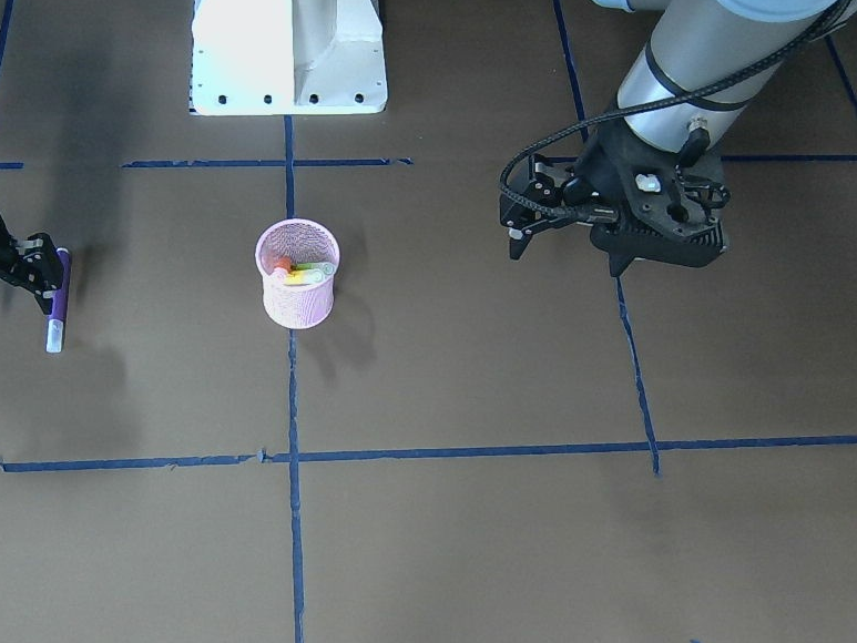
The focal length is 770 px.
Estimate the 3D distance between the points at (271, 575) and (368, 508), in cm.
12.3
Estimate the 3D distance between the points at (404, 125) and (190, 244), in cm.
33.1
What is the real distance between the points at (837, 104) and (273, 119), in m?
0.792
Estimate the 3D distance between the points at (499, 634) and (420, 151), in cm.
61.1
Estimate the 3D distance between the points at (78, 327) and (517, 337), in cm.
51.3
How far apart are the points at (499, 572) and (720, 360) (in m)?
0.378
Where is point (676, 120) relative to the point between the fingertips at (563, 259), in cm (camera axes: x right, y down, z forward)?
1.7, -6.2, -19.0
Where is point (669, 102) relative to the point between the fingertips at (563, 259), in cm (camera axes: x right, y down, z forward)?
1.0, -7.1, -19.6
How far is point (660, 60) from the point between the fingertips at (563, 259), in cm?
22.4
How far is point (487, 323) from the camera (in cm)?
91.4
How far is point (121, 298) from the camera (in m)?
0.906
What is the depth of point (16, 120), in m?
1.007
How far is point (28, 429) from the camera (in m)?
0.836
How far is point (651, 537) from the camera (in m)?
0.817
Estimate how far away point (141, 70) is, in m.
1.054
